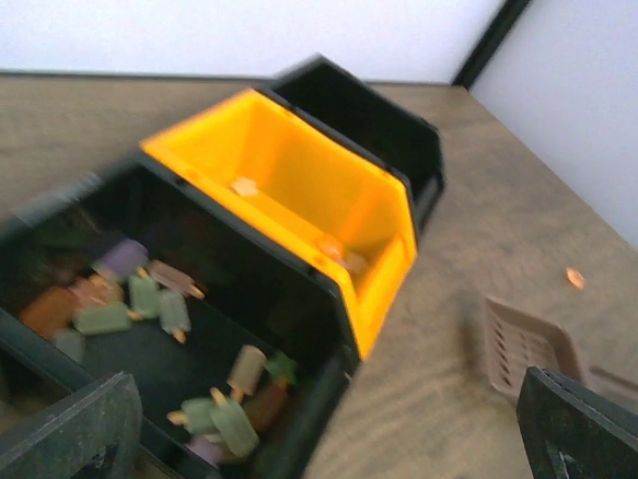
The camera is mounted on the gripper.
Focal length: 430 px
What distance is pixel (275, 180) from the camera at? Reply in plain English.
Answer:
It's 14.5 in away.
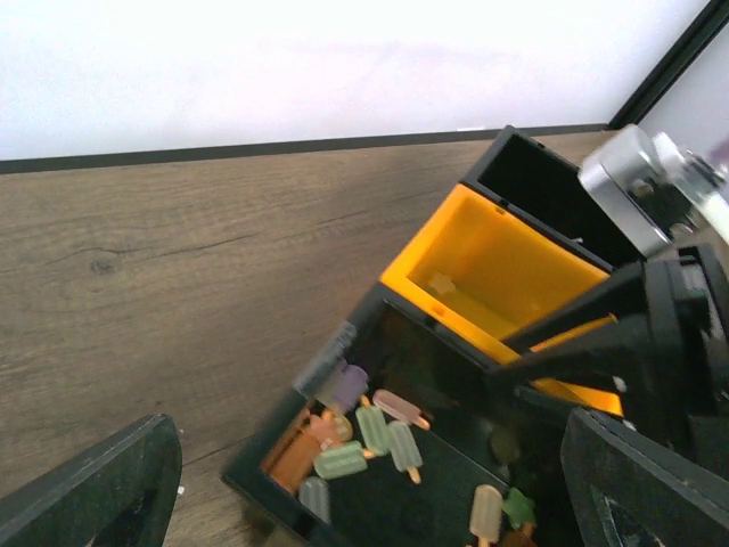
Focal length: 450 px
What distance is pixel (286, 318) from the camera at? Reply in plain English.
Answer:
It's 11.7 in away.
